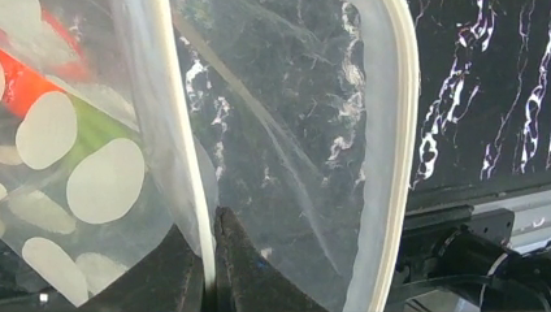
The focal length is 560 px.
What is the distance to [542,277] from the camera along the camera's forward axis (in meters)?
0.482

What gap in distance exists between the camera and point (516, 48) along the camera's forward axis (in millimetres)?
555

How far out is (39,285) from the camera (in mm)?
334

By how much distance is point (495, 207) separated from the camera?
24.06 inches

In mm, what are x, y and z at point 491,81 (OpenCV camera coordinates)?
(202, -70, 548)

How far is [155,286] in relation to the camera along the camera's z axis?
3.45 inches

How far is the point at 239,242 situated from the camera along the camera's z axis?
0.369 ft

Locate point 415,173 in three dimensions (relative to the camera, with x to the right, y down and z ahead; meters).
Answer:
(0.124, 0.016, 0.518)

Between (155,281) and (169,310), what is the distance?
0.53 inches

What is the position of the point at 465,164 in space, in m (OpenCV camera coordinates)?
(0.182, 0.008, 0.562)

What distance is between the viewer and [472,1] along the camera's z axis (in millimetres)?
497

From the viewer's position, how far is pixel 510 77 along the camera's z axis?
0.563 m

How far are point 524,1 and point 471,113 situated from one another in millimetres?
115

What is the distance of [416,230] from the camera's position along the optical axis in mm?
536
